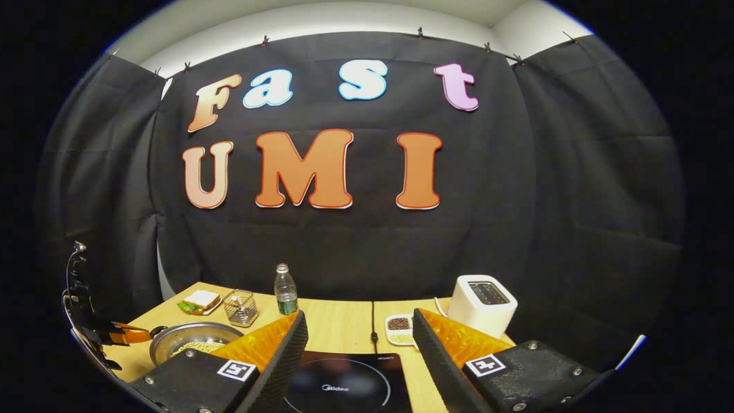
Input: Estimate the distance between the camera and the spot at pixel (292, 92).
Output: Roughly 75.5 cm
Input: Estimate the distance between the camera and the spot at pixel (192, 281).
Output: Roughly 81.0 cm
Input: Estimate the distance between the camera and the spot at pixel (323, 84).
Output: Roughly 75.8 cm
